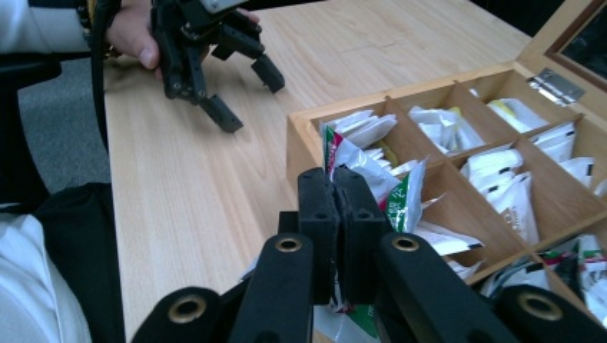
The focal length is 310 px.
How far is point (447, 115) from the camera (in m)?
0.245
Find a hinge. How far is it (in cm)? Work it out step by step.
Location: (554, 87)
Opposite edges: (536, 76), (576, 100)
Size in pixels = sqrt((576 - 536)**2 + (100 - 76)**2) = 47 px
Actual size ~ 3.7 cm
Distance = focal length * actual size / size in pixels = 310 * 3.7 / 47 = 24.4 cm
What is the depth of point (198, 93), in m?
0.276
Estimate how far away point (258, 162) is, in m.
0.293
